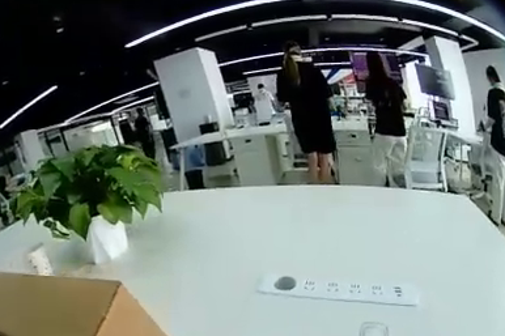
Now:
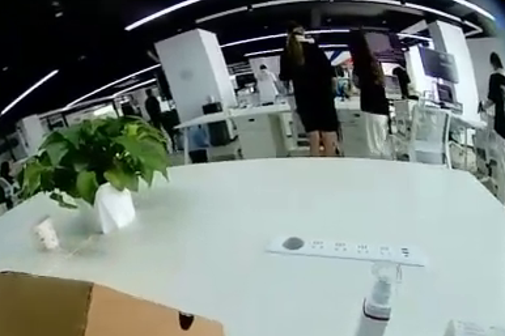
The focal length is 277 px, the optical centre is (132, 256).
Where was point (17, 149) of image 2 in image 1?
[15, 164]
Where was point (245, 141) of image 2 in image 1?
[241, 162]
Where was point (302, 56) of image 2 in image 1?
[298, 76]
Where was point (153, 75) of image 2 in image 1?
[152, 92]
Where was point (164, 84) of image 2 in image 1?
[162, 102]
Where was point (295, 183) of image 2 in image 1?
[289, 215]
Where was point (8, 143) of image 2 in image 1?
[6, 156]
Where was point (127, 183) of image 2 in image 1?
[120, 216]
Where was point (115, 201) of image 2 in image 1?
[108, 232]
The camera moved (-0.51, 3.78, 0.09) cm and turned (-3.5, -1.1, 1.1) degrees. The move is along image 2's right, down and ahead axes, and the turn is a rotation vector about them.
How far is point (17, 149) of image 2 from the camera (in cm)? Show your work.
Same point in image 1: (15, 164)
Lens distortion: too large to triangulate
Depth by eye ≈ 601.3 cm
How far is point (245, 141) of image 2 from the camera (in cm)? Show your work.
Same point in image 1: (241, 162)
Lens distortion: too large to triangulate
Depth by eye ≈ 279.1 cm
